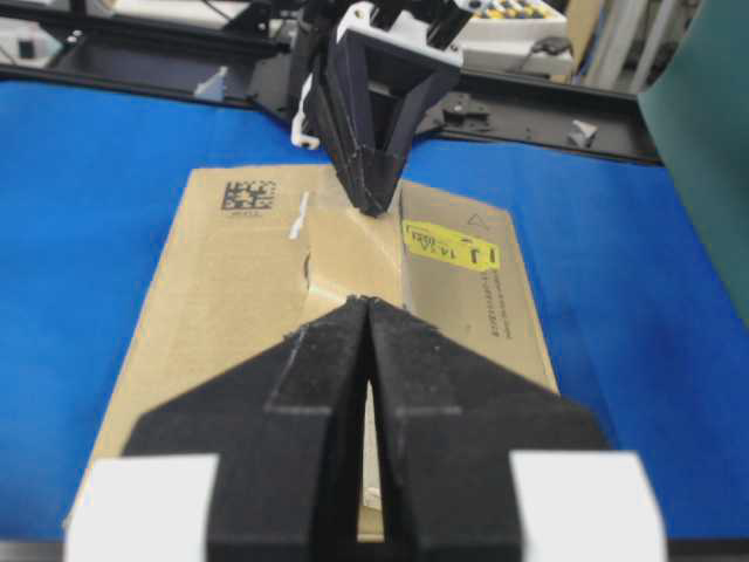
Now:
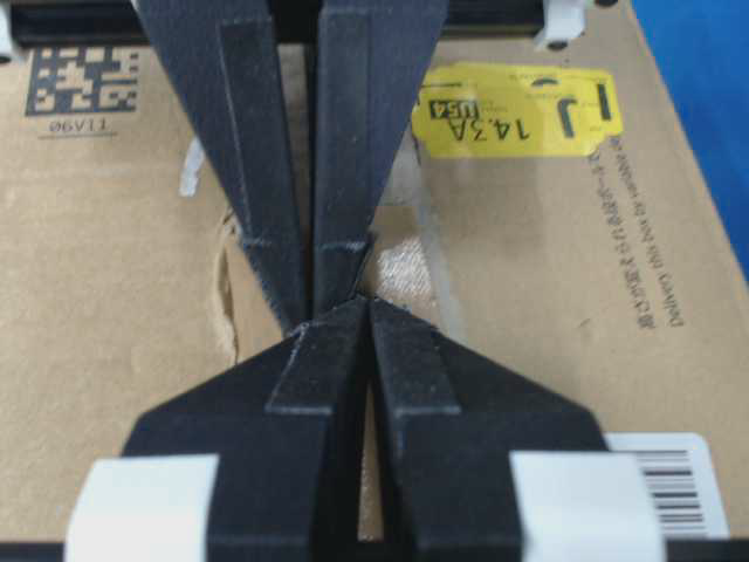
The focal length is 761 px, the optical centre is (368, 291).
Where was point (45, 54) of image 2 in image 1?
[231, 187]
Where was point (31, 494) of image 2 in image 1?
[214, 334]
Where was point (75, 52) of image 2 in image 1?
[245, 186]
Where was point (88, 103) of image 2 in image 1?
[250, 205]
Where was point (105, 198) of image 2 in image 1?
[256, 240]
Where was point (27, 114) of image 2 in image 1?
[221, 208]
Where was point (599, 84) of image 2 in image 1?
[491, 249]
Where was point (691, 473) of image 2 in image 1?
hidden
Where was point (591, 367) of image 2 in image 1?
[468, 342]
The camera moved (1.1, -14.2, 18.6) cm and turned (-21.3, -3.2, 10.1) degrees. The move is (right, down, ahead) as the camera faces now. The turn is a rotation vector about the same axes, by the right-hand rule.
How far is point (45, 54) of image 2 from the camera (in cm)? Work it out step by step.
Same point in image 1: (231, 187)
Lens distortion: small
Corrected for the turn = (231, 187) rotated by (21.3, 3.2, -10.1) degrees = (215, -101)
Parallax in x = 215 - 45 = 170 px
Pixels from centre = 215 - 368 = -153 px
Depth = (focal length * move right - pixels from centre * move ahead) / parallax = (761 * 1.1 - (-153) * 18.6) / 170 = (837.1 - (-2845.8)) / 170 = 3682.9 / 170 = 21.7 cm
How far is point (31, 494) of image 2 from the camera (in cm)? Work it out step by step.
Same point in image 1: (214, 334)
Lens distortion: small
Corrected for the turn = (214, 334) rotated by (21.3, 3.2, -10.1) degrees = (237, 70)
Parallax in y = 70 - 494 = -424 px
Pixels from centre = 70 - 291 = -221 px
Depth = (focal length * move down - pixels from centre * move ahead) / parallax = (761 * (-14.2) - (-221) * 18.6) / (-424) = (-10806.2 - (-4110.6)) / (-424) = -6695.6 / (-424) = 15.8 cm
